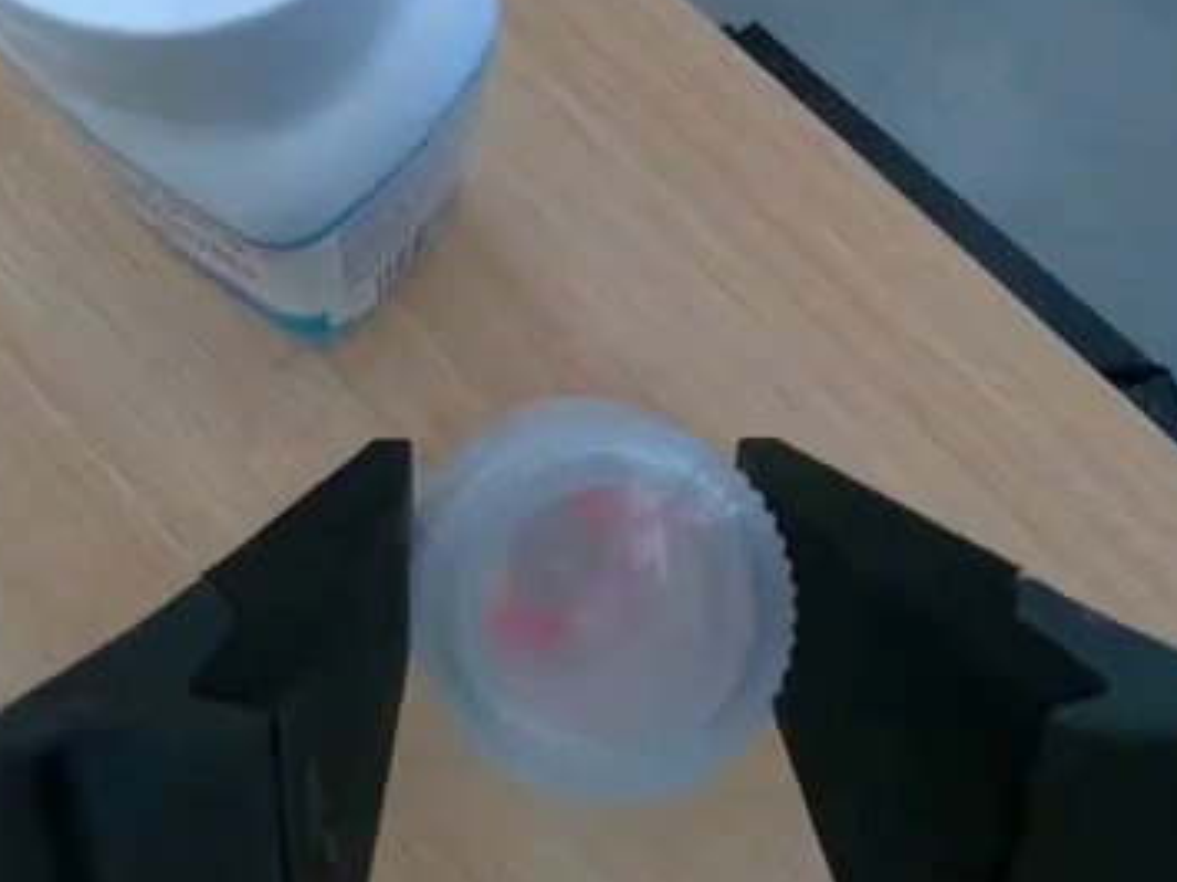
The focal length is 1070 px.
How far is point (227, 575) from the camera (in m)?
0.075
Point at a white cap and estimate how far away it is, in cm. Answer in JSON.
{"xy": [601, 568], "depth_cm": 9.0}
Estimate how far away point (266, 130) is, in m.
0.092
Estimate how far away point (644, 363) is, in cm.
15.2
